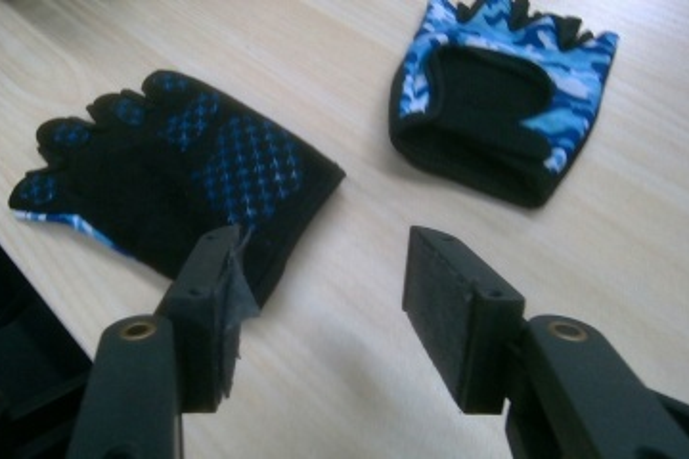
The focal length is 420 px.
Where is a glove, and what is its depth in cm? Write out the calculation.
Position in the image: (500, 81)
Endpoints: (406, 58), (590, 128)
Span in pixels = √((590 − 406)² + (128 − 58)²) = 197 px
Actual span ≈ 7.9 cm
Distance = focal length × actual span / span in pixels = 420 × 7.9 / 197 = 16.8 cm
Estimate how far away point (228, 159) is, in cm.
16.9
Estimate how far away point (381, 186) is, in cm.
17.2
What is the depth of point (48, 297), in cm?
15.1
